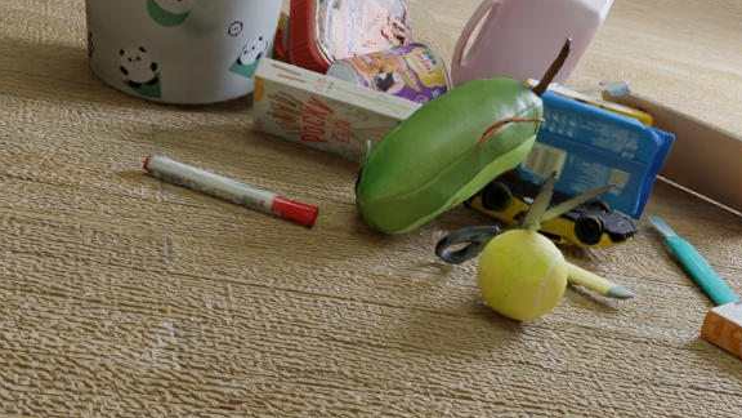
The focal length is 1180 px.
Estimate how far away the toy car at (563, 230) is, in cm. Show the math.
Opposite edges: (481, 189), (630, 240)
Real span across the line of sight ≈ 14.1 cm
Apparent span = sqrt((630 - 481)^2 + (240 - 189)^2) = 157 px
Depth = focal length * real span / apparent span = 1180 * 14.1 / 157 = 106.0 cm
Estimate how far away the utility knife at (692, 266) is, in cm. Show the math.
Opposite edges: (650, 215), (728, 303)
Real span across the line of sight ≈ 10.7 cm
Apparent span = sqrt((728 - 650)^2 + (303 - 215)^2) = 118 px
Depth = focal length * real span / apparent span = 1180 * 10.7 / 118 = 107.0 cm
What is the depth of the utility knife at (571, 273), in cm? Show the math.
Opposite edges: (481, 251), (631, 292)
Real span across the line of sight ≈ 12.9 cm
Apparent span = sqrt((631 - 481)^2 + (292 - 251)^2) = 156 px
Depth = focal length * real span / apparent span = 1180 * 12.9 / 156 = 97.6 cm
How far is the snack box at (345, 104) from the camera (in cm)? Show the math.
Opposite edges: (256, 71), (408, 116)
Real span across the line of sight ≈ 14.8 cm
Apparent span = sqrt((408 - 256)^2 + (116 - 71)^2) = 159 px
Depth = focal length * real span / apparent span = 1180 * 14.8 / 159 = 109.8 cm
